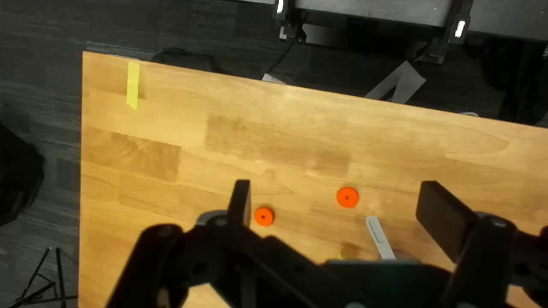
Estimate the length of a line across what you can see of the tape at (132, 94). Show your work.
Physical size ≈ 8.8 cm
Edge pixels: (131, 108), (134, 62)
Size in the image = √((134 - 131)² + (108 - 62)²) = 46 px
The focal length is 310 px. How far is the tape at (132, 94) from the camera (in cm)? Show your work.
Distance = focal length · physical size / size in the image = 310 · 8.8 / 46 = 59.3 cm
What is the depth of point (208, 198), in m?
0.62
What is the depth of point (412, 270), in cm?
9.3
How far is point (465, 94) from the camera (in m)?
1.14
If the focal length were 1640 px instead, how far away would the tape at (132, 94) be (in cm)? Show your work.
Distance = focal length · physical size / size in the image = 1640 · 8.8 / 46 = 313.7 cm
